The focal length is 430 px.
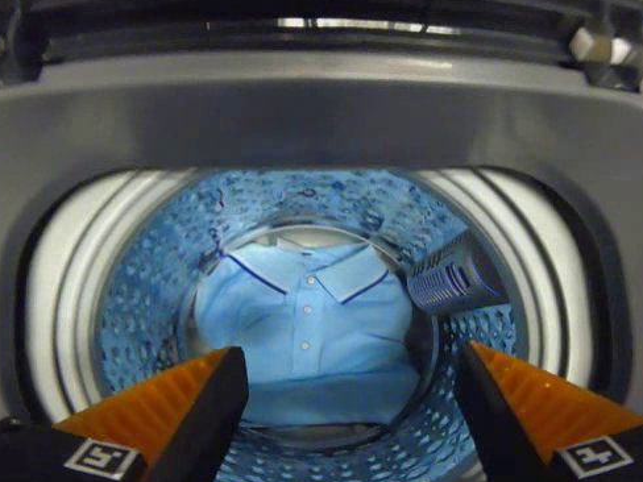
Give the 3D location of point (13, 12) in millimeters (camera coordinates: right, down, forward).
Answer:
(-106, -80, 96)

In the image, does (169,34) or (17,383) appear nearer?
(169,34)

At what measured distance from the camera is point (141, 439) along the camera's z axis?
94mm

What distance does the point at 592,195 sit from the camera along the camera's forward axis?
178mm

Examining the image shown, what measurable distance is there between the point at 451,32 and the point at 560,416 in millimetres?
146

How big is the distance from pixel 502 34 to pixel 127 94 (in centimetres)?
13.3

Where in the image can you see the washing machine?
(294, 131)

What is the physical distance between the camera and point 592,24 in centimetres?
12.1

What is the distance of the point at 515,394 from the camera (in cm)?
11.4

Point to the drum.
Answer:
(136, 316)

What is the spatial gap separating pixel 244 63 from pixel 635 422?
0.540ft

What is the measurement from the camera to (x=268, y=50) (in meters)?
0.12

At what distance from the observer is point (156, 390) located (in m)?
0.12

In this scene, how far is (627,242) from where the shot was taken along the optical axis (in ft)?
0.55

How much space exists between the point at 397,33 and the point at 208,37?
6.3cm

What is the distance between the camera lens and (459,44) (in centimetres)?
13.0

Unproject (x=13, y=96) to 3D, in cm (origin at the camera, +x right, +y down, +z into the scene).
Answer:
(-10.4, -4.9, 10.9)

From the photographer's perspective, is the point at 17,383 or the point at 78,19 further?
the point at 17,383

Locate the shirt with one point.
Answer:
(311,327)

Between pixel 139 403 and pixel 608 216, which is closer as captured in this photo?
pixel 139 403
